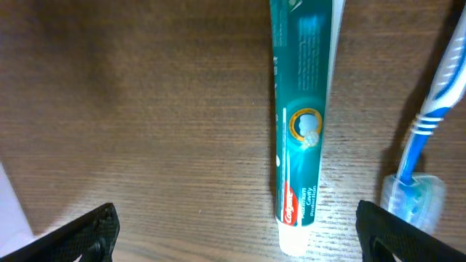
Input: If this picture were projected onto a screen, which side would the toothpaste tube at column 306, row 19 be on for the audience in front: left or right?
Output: right
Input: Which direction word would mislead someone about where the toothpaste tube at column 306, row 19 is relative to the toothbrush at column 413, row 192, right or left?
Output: right
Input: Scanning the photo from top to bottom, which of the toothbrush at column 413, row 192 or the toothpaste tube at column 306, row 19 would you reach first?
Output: the toothpaste tube
